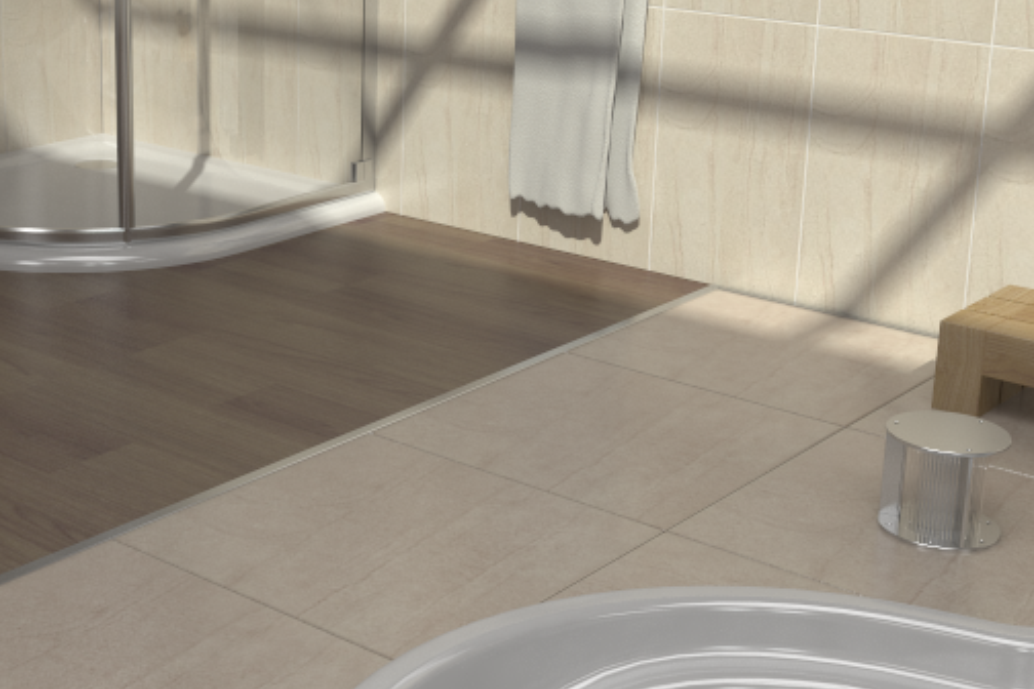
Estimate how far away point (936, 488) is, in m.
2.252
